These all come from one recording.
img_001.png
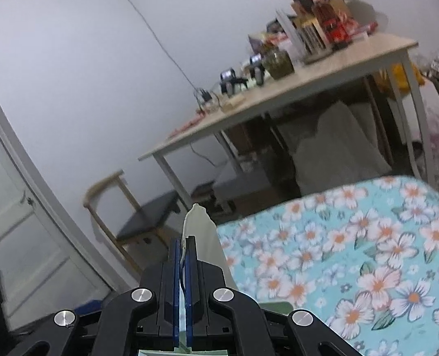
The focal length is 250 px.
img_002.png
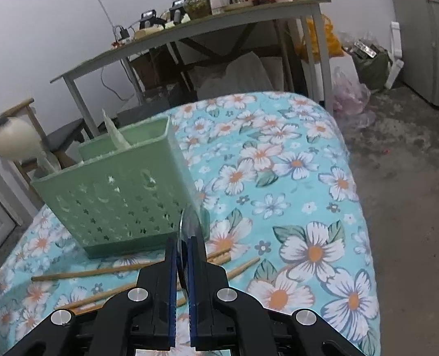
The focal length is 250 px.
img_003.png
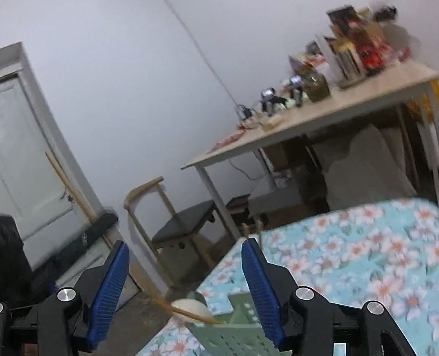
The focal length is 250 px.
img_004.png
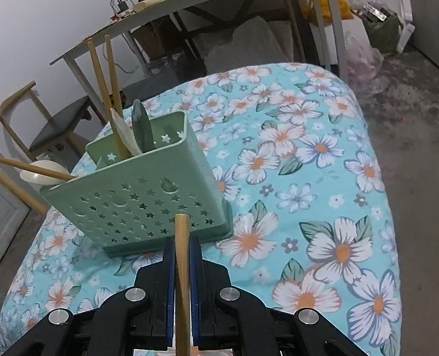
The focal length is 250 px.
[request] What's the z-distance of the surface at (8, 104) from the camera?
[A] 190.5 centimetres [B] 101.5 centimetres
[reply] [B]
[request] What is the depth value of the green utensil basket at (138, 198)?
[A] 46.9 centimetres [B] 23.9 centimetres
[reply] [B]
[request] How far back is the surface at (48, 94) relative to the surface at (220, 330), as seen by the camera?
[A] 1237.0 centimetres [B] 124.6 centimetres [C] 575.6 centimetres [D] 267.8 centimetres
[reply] [B]
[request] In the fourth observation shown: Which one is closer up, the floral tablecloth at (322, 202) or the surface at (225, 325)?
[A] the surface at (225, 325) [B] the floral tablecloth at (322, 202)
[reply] [A]
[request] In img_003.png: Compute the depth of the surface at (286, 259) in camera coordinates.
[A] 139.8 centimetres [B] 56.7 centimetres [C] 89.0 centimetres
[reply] [B]
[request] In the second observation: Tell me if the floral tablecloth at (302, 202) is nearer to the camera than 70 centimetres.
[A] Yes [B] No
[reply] [A]
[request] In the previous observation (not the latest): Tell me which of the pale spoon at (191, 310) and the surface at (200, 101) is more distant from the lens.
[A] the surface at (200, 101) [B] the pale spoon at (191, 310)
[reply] [A]
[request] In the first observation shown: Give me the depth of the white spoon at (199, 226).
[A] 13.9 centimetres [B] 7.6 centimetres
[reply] [A]
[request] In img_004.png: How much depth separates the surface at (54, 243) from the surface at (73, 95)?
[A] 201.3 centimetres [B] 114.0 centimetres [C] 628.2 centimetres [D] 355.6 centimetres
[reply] [B]
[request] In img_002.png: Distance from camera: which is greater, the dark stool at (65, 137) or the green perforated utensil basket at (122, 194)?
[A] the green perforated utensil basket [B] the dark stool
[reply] [B]
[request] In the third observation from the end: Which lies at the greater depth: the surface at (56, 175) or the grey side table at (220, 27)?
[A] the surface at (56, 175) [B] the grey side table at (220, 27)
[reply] [B]
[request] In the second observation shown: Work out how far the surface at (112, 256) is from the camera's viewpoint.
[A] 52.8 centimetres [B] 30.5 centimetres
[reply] [B]
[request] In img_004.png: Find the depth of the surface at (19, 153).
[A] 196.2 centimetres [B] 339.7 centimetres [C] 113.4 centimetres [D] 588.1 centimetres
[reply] [C]
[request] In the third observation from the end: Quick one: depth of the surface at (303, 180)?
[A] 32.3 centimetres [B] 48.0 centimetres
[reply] [A]
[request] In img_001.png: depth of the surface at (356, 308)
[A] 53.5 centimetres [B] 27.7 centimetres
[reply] [B]
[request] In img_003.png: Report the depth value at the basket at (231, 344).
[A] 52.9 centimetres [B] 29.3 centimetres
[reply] [B]
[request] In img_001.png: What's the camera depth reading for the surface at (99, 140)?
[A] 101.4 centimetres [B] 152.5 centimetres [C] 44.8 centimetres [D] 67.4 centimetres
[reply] [B]
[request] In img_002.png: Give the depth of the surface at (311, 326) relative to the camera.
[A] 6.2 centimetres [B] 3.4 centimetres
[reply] [A]
